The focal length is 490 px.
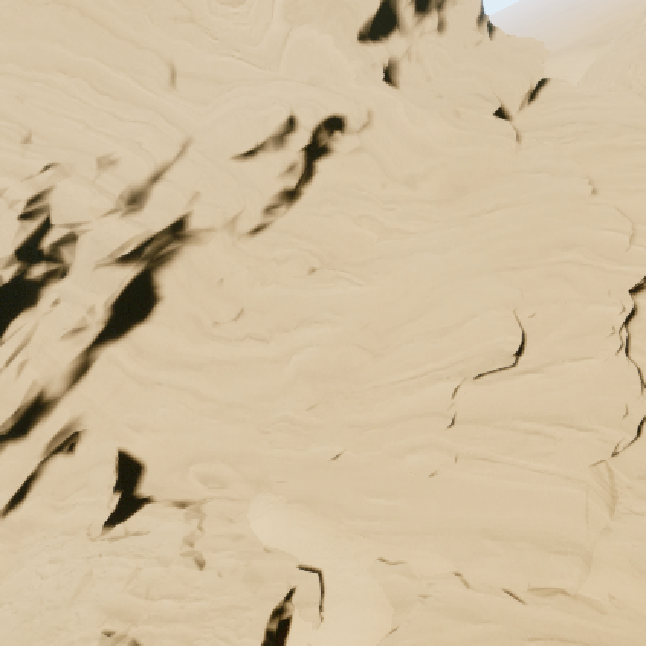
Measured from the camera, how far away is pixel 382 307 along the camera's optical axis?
22133 millimetres

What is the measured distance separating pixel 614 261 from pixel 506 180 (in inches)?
245

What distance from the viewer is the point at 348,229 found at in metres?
23.5

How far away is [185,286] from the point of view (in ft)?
78.7

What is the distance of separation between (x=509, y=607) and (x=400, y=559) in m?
3.83

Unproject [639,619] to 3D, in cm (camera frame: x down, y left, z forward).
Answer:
(951, -1024, 1564)

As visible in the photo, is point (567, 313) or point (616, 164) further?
point (616, 164)

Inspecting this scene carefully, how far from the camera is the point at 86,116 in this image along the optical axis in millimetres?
22264

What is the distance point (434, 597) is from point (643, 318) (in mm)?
13523

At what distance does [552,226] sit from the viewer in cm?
1992

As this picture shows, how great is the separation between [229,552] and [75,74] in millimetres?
21824

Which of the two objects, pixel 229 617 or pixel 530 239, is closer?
pixel 229 617

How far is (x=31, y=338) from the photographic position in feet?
74.6

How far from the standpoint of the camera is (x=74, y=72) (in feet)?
75.6

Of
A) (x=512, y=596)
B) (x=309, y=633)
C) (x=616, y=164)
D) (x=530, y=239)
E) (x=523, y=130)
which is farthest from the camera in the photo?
(x=523, y=130)

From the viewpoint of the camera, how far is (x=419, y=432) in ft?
63.2

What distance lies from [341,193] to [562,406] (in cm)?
1401

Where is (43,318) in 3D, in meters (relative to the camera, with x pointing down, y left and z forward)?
(-0.36, 11.79, 22.76)

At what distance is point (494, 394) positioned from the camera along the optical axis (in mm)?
18817

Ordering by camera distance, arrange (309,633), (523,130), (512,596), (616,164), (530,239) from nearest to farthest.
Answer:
(512,596) < (309,633) < (530,239) < (616,164) < (523,130)

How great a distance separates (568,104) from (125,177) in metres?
22.6

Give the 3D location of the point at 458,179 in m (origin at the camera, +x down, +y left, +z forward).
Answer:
(-7.05, -6.67, 22.69)

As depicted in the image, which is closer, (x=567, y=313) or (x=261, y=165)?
(x=567, y=313)
